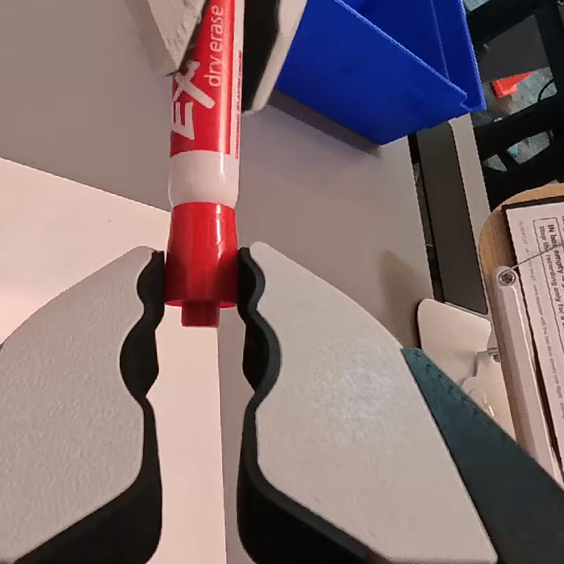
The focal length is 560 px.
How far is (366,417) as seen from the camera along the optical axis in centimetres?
8.4

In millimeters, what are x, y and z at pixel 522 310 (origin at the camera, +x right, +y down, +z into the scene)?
(172, 22, 450)

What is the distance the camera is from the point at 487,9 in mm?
937

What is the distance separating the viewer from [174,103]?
0.435 ft

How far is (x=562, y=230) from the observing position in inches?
18.50

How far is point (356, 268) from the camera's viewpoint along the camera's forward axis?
51.0 centimetres

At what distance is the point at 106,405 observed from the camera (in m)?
0.080

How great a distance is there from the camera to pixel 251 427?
0.269 feet

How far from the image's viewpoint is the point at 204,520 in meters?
0.316

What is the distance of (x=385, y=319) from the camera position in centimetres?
52.1
